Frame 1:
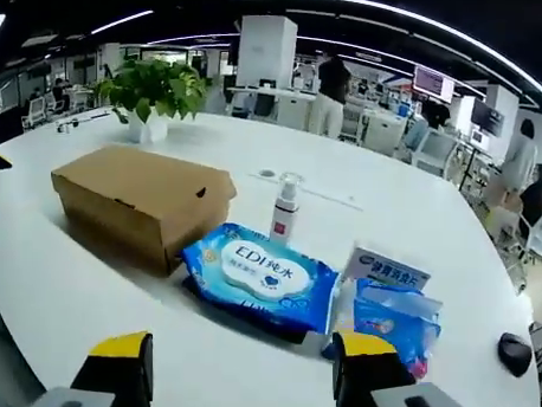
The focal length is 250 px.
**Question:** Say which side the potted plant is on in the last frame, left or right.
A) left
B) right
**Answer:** A)

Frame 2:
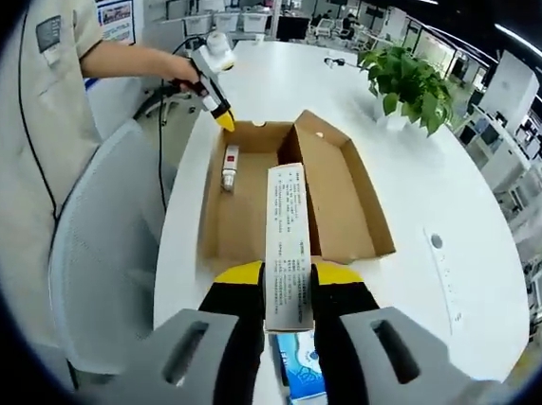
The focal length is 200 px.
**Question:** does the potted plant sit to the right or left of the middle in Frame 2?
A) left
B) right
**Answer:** B)

